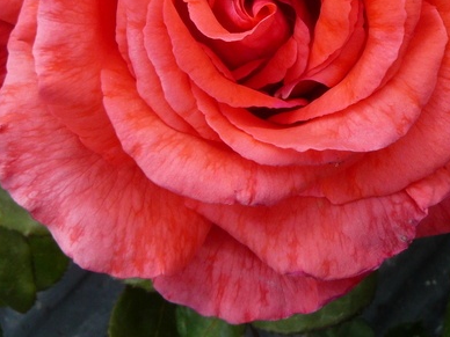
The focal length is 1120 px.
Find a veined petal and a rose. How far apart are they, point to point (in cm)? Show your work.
Veined petal: at (245, 284), depth ~ 20.5 cm
Rose: at (258, 20), depth ~ 19.5 cm
Offset across the image ~ 4.8 cm
Depth offset = 20.5 - 19.5 = 1.0 cm
Total distance = sqrt(offset across the image**2 + depth offset**2) = sqrt(4.8**2 + 1.0**2) = 4.9 cm
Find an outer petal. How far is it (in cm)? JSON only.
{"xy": [84, 182], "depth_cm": 19.4}
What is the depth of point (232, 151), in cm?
19.0
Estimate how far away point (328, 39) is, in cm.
19.0
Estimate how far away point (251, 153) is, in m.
0.18
